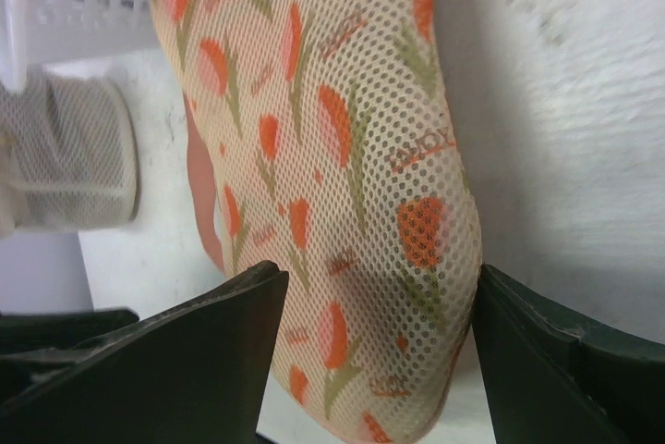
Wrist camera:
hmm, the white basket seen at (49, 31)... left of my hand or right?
left
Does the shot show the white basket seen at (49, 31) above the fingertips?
yes
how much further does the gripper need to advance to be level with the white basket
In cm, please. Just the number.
13.2
